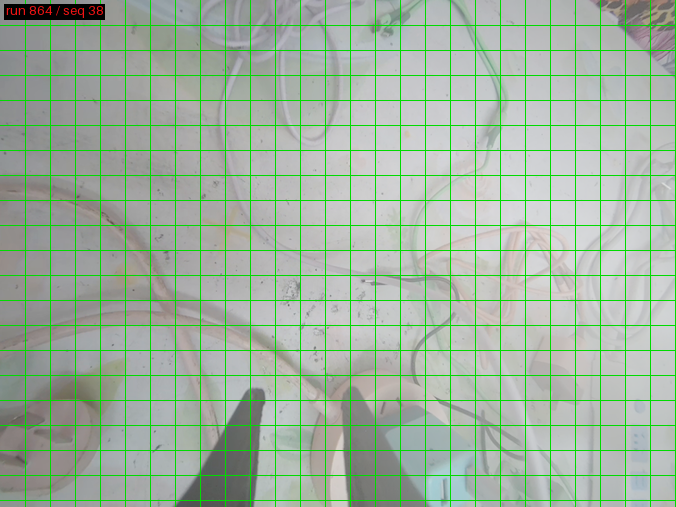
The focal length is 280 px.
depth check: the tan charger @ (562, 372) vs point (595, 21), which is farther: Point (595, 21)
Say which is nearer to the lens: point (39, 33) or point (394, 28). Point (39, 33)
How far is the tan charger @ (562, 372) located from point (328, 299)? 9.5 inches
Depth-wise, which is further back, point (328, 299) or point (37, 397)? Point (328, 299)
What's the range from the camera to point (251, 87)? 7.7 inches
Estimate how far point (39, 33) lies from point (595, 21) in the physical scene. 25.3 inches
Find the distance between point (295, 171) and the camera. 8.2 inches
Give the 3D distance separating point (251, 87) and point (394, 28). 5.8 inches
